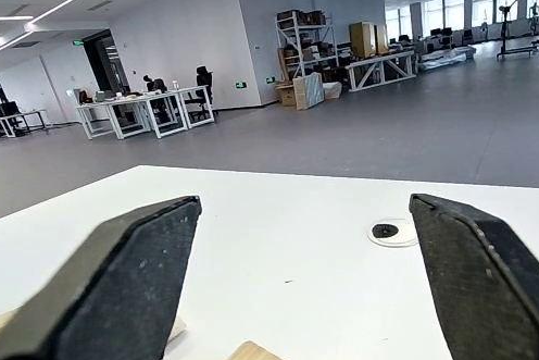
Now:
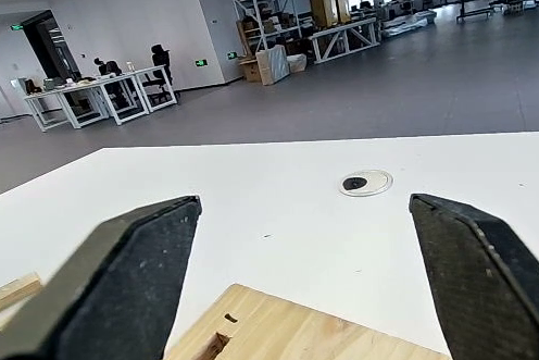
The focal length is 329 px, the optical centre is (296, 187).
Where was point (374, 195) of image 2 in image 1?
[405, 247]
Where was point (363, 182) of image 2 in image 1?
[394, 230]
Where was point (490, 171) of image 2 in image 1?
[537, 235]
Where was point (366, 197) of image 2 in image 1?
[397, 249]
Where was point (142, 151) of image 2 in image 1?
[175, 172]
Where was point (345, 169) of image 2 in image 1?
[375, 213]
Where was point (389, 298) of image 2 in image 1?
out of view
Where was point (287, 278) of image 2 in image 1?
[305, 337]
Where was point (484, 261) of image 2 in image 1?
on the gripper
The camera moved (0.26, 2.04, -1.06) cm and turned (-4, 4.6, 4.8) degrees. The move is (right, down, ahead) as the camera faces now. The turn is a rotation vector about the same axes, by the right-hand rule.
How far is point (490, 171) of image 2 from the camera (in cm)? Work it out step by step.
In image 1: (537, 235)
Lens distortion: small
Without the rotation = (537, 235) rotated by (4, -4.6, -4.8) degrees = (499, 192)
Parallax in y = 192 - 171 = 21 px
Pixels from centre = 192 - 187 = 5 px
Depth = (focal length * move down - pixels from centre * move ahead) / parallax = (329 * 2.04 - 5 * (-1.06)) / 21 = (671.16 - (-5.3)) / 21 = 676.46 / 21 = 32.2 cm
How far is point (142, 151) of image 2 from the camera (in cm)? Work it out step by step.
In image 1: (175, 172)
Lens distortion: small
Without the rotation = (175, 172) rotated by (4, -4.6, -4.8) degrees = (142, 160)
Parallax in y = 160 - 151 = 9 px, too small to triangulate
Estimated depth ~ 70.7 cm
